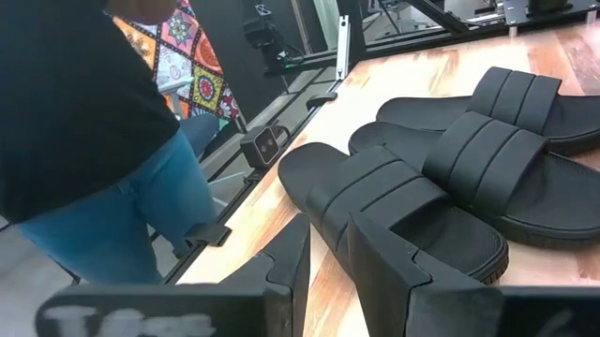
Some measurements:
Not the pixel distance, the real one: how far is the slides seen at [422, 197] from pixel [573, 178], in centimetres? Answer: 12.4 centimetres.
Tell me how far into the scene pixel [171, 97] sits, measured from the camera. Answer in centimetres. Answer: 215.4 centimetres.
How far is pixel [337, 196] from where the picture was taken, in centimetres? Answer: 24.6 centimetres.
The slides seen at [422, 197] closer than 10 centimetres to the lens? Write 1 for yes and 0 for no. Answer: 0
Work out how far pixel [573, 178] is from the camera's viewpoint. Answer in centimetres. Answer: 23.7 centimetres.
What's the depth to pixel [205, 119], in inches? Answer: 67.4 inches.
